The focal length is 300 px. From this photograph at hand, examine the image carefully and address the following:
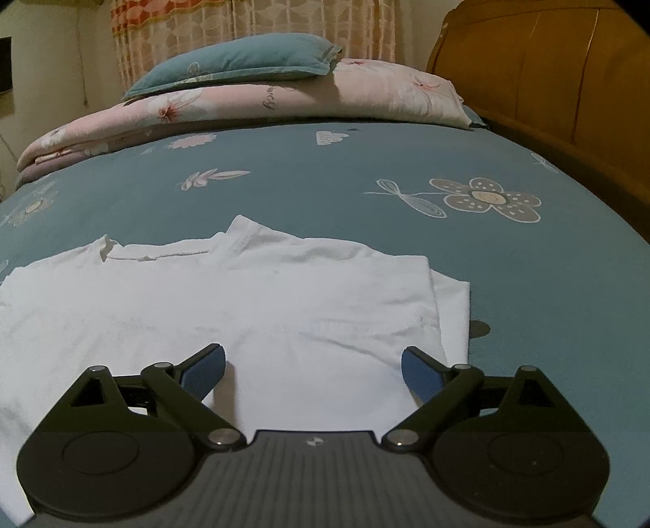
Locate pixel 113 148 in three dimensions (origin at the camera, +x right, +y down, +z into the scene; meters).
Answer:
(-0.738, -0.483, 0.855)

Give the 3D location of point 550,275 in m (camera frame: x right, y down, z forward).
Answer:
(0.210, -0.004, 0.211)

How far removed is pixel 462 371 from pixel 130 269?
0.892 ft

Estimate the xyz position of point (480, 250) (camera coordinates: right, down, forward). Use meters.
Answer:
(0.150, -0.027, 0.245)

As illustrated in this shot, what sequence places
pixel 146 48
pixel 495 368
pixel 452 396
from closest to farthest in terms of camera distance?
1. pixel 452 396
2. pixel 495 368
3. pixel 146 48

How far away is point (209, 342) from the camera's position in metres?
0.173

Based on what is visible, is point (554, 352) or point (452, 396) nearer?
point (452, 396)

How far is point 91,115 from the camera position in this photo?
2.733 feet

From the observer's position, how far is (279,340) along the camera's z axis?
0.561ft

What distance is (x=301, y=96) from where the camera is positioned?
737 mm

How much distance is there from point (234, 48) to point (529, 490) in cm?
104.2

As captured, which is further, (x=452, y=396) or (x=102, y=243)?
(x=102, y=243)

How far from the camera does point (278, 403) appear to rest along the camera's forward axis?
0.138m

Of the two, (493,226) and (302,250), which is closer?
(302,250)

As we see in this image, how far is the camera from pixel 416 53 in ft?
6.001

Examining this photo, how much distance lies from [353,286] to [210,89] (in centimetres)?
86.9

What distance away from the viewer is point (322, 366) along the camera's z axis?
6.04 inches

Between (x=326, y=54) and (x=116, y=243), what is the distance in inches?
32.47

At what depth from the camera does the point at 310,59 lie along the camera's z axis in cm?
67.5

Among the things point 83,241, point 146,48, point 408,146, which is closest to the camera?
point 83,241

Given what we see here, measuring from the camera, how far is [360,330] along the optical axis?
17.1cm

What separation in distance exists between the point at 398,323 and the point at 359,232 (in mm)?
128

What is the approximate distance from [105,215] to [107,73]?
108.67 inches
